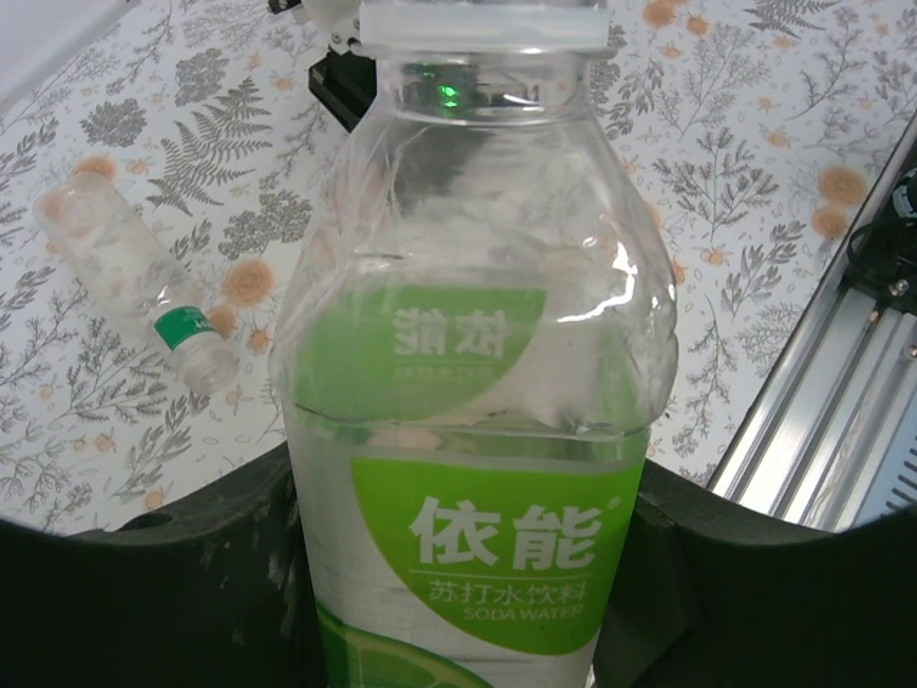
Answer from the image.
Is there more horizontal room between the labelled bottle at (145, 290) and the left edge of the photo than between it and the right edge? Answer in JSON.
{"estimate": "no"}
If this photo were printed and then turned round through a full circle, which side would the labelled bottle at (145, 290) be on, left or right? Answer in JSON.
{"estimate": "left"}
